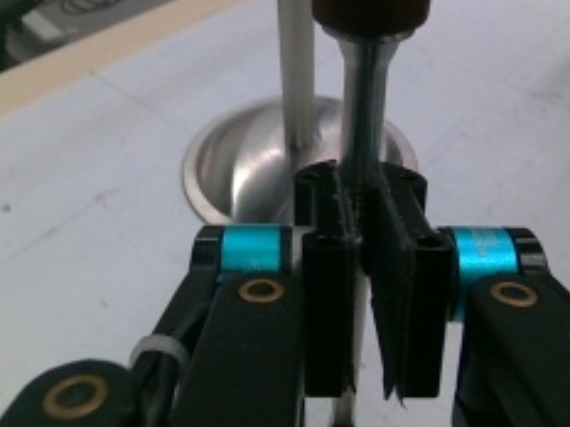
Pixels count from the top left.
Let me know the depth of the surface at x=546, y=11. Report lengths in mm. 484 millimeters
Say how far the surface at x=465, y=300 is from the surface at x=563, y=94. Report lengths in mm. 382 millimeters
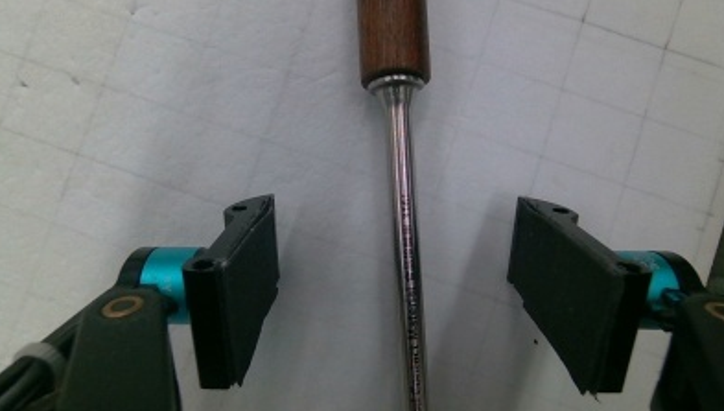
Let me know the depth of the surface at x=717, y=153. Report lengths in mm. 107 millimeters
Say how far the surface at x=654, y=131 is from the surface at x=430, y=148. Report lengths in mm. 61 millimeters
